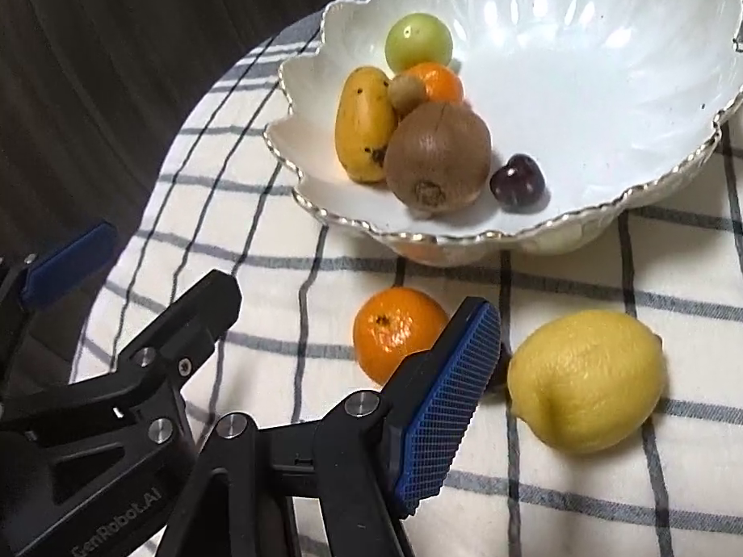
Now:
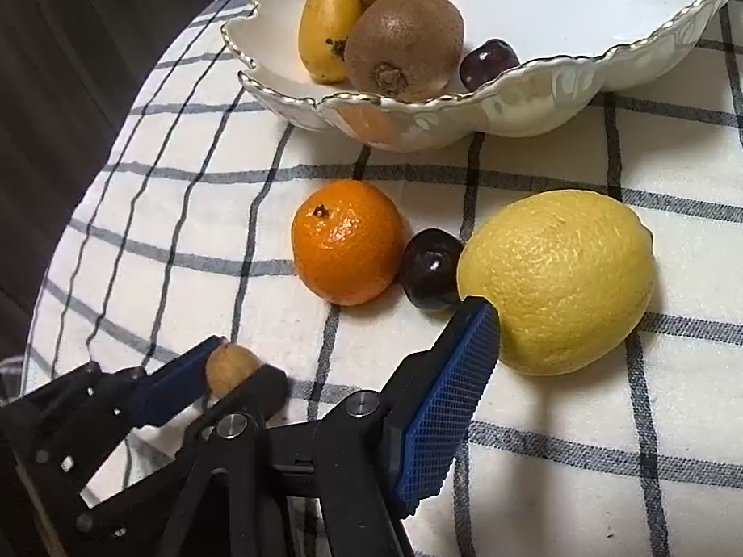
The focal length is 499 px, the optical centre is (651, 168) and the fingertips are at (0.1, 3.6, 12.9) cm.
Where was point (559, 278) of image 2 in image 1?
[593, 389]
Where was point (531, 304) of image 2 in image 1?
[572, 408]
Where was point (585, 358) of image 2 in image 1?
[611, 440]
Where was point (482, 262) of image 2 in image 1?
[531, 376]
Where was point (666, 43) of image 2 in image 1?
[675, 182]
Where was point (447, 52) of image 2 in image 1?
[478, 170]
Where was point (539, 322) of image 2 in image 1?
[579, 421]
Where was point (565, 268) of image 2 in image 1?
[598, 381]
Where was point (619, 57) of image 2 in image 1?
[634, 196]
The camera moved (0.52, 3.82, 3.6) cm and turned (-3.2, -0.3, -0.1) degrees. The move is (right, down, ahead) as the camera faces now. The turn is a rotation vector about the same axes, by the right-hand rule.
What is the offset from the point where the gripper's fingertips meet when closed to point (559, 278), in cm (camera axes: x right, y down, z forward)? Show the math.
Match in image 1: (593, 389)
Lens distortion: too large to triangulate
Depth by eye ≈ 12.7 cm
Right of the camera = (x - centre x) × depth / focal length = (559 - 651) × 12.7 / 499 = -2.3 cm
Down from the camera = (y - centre y) × depth / focal length = (278 - 168) × 12.7 / 499 = 2.8 cm
Offset = (right, down, depth) - fingertips = (-2.3, 2.8, 12.7) - (0.1, 3.6, 12.9) = (-2.4, -0.8, -0.2) cm
Between the fingers? maybe
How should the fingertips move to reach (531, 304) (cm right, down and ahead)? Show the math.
Match in image 1: (572, 408)
Lens distortion: too large to triangulate
Depth by eye ≈ 12.5 cm
Right of the camera ≈ -3.2 cm
Down from the camera ≈ 3.6 cm
Offset = (right, down, depth) - fingertips = (-3.2, 3.6, 12.5) - (0.1, 3.6, 12.9) = (-3.3, 0.0, -0.4) cm
Between the fingers? maybe
